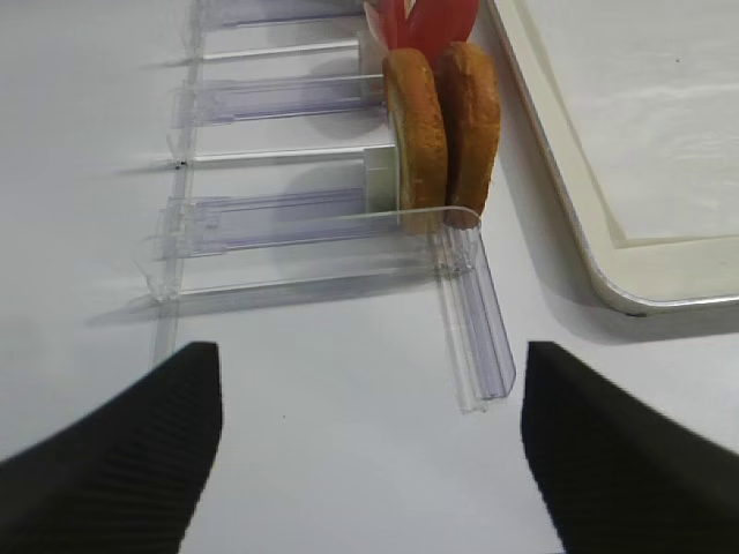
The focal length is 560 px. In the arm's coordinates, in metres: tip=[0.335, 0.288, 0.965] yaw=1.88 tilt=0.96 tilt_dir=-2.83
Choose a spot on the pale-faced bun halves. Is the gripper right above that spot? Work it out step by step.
Pale-faced bun halves: at (475, 129)
Going straight down, the gripper lands at: (373, 511)
Gap right in the image ≈ 0.049 m
Gap up in the image ≈ 0.147 m
Image right, in the arm's axes = (cos(yaw), sin(yaw)) = (cos(1.88), sin(1.88)) = (-0.304, 0.953)
Image up, in the arm's axes = (-sin(yaw), cos(yaw)) = (-0.953, -0.304)
Move = gap right × image right + gap up × image up = 0.049 × (-0.304, 0.953) + 0.147 × (-0.953, -0.304) = (-0.155, 0.002) m
New position = tip + move = (0.335, 0.288) + (-0.155, 0.002) = (0.180, 0.290) m
Length of the move = √((-0.155)² + 0.002²) = 0.155 m
Lined up (within 0.02 m)? 0.155 ≥ 0.02, so no
